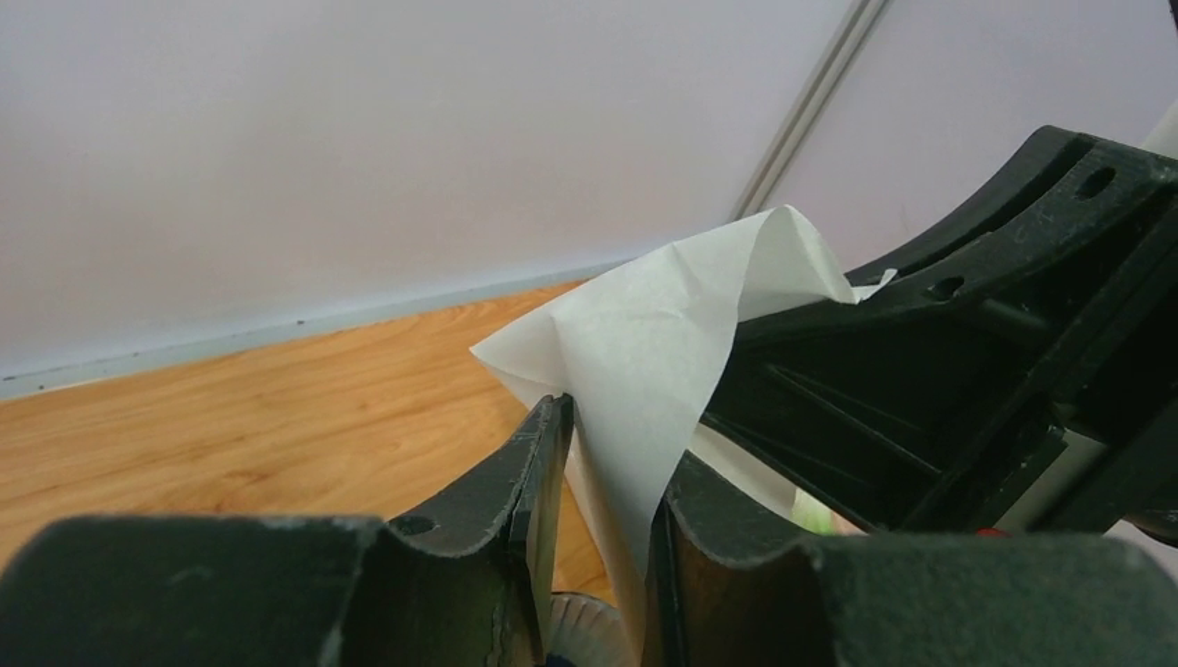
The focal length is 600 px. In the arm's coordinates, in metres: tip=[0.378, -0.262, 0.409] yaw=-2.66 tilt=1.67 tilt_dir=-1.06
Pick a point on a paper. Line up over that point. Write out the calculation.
Paper: pixel (624, 343)
Spot straight below the gripper: (594, 409)
Gap right in the picture ≈ -0.001 m
Gap up in the picture ≈ -0.004 m
Picture right, in the arm's axes = (cos(yaw), sin(yaw)) = (cos(-2.66), sin(-2.66)) = (-0.886, -0.463)
Picture up, in the arm's axes = (-sin(yaw), cos(yaw)) = (0.463, -0.886)
Move = gap right · picture right + gap up · picture up = -0.001 · (-0.886, -0.463) + (-0.004) · (0.463, -0.886) = (-0.001, 0.004) m
Target = tip + move = (0.378, -0.262) + (-0.001, 0.004) = (0.377, -0.258) m
Length of the move = √((-0.001)² + 0.004²) = 0.004 m
Lined up already (within 0.02 m)? 0.004 < 0.02, so yes
